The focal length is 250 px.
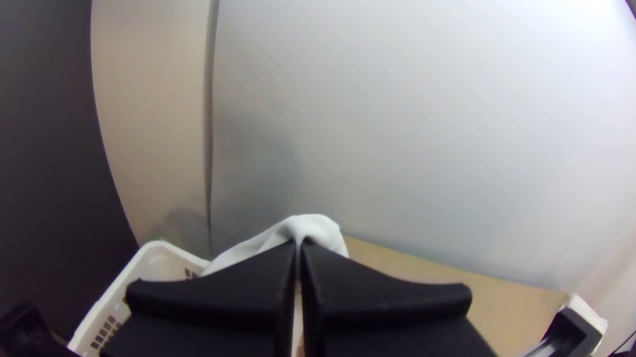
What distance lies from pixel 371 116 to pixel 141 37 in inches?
26.10

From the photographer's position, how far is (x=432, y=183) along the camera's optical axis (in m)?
0.568

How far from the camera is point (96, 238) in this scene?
0.739 m

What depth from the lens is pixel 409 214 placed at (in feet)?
2.050

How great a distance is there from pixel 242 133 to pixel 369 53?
356mm

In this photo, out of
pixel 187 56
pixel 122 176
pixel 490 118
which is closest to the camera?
pixel 490 118

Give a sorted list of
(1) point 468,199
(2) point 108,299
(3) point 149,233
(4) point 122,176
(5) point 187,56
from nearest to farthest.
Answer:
1. (2) point 108,299
2. (5) point 187,56
3. (1) point 468,199
4. (4) point 122,176
5. (3) point 149,233

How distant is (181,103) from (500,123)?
0.805 m

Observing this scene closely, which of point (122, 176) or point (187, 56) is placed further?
point (122, 176)

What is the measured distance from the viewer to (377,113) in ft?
1.675

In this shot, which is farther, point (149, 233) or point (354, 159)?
point (149, 233)

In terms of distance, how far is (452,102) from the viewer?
0.462 m

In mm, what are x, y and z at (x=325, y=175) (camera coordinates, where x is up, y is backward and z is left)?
(8, -612, -18)

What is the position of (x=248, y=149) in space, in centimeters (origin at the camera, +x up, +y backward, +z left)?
(7.5, -61.5, 17.6)

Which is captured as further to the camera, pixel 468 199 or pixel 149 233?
pixel 149 233

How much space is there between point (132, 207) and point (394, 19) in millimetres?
1164

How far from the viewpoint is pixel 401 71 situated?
0.454 m

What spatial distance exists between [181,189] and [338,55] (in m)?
0.642

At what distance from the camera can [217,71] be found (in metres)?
0.520

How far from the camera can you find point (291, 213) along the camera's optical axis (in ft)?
2.267

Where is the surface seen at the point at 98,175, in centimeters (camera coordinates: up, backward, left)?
(1.7, -71.6, 87.6)

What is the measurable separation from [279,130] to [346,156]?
0.552 ft

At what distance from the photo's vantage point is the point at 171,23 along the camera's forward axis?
1.512 ft
